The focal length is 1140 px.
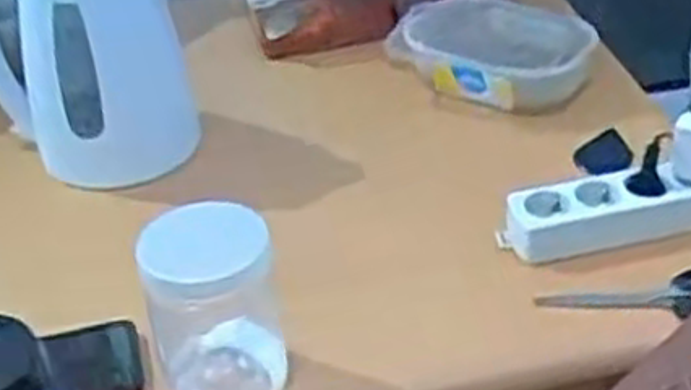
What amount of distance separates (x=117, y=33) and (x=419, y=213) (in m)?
0.319

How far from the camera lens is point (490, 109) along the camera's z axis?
1.120m

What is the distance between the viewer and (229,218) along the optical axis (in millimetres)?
795

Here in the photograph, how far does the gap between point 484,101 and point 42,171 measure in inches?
16.98

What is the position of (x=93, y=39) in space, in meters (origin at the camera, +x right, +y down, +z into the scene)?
(-0.223, -0.137, 1.020)

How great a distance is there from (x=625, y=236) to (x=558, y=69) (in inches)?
9.18

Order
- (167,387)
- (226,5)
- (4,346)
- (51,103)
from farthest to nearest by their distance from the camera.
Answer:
(226,5), (51,103), (167,387), (4,346)

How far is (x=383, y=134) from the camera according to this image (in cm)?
110.4

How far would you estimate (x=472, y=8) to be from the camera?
1.210 meters

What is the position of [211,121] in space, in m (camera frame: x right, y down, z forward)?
(-0.132, -0.073, 1.134)

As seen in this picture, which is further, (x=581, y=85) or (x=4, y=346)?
(x=581, y=85)

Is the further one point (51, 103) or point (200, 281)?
point (51, 103)

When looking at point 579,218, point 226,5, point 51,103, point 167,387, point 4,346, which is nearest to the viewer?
point 4,346

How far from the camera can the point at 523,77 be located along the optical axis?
3.621 ft

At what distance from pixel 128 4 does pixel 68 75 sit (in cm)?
8.4

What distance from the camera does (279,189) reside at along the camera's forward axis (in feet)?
3.618

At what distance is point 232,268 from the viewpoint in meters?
0.755

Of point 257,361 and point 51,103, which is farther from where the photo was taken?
point 51,103

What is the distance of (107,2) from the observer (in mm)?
1016

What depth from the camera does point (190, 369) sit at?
0.861 meters

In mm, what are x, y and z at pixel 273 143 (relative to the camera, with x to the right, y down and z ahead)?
(-71, -50, 1125)

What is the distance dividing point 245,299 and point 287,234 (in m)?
0.203

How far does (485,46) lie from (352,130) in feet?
0.530
